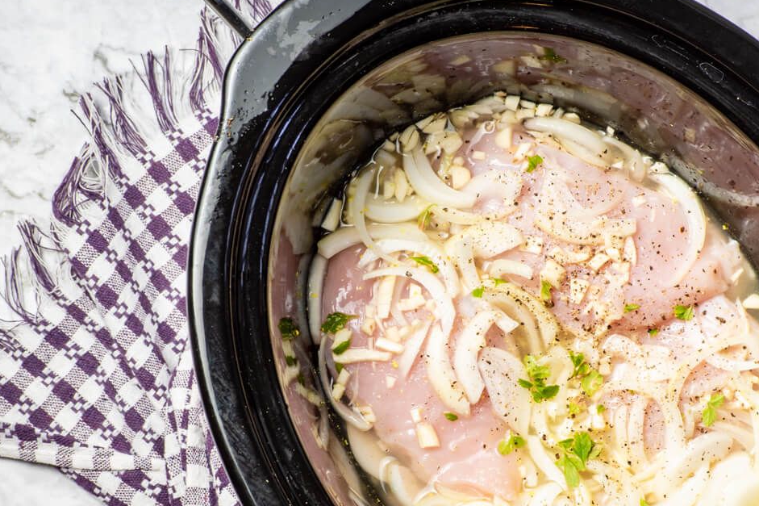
From the lens, pixel (329, 230) is about forty-seven centimetres away.
The sliced onion located at (690, 221) has a depth from the camera of forty-six centimetres.
The estimated depth of pixel (56, 489) from the camera is fifty centimetres.
Measured from the camera, pixel (670, 277) is forty-six centimetres away.
